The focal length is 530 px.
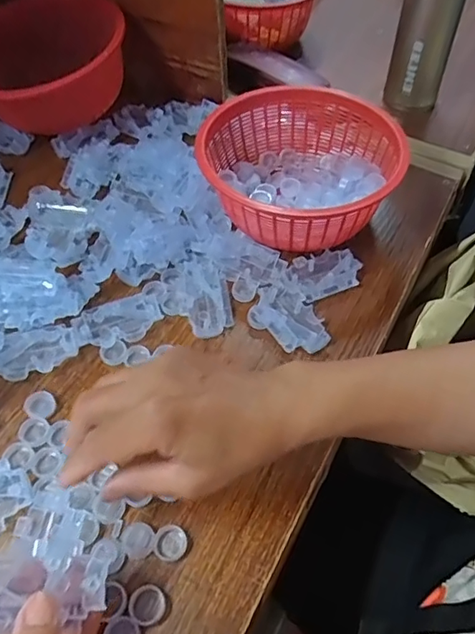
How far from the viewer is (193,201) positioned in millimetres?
494

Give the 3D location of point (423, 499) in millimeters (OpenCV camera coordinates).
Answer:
(175, 171, 493)

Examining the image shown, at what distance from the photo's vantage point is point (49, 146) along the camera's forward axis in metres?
0.592

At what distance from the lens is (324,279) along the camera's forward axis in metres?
0.455

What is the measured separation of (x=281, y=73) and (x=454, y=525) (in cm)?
53.1

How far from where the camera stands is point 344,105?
1.672 feet

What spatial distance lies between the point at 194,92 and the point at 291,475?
47.1 centimetres

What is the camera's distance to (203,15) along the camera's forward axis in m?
0.544

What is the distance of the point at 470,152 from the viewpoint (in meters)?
0.581

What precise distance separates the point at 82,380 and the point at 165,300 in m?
0.094

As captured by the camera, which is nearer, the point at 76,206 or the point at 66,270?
the point at 66,270

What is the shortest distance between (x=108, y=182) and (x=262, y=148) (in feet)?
0.538

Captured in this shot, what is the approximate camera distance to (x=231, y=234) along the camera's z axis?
488 millimetres

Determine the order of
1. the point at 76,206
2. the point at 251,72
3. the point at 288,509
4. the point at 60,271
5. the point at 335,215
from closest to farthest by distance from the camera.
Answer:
the point at 288,509 → the point at 335,215 → the point at 60,271 → the point at 76,206 → the point at 251,72

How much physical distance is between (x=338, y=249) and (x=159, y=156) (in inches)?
7.75

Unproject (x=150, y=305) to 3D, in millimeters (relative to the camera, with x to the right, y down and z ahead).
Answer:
(-73, -10, 449)

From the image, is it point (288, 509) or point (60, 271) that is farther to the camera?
point (60, 271)

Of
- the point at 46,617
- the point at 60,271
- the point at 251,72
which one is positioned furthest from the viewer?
the point at 251,72

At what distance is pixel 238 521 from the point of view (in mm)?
349

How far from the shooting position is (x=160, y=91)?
0.654m

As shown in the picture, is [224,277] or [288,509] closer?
[288,509]

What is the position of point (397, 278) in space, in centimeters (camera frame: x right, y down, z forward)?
(14.5, -3.5, 46.9)

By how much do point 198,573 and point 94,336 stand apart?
0.657 feet
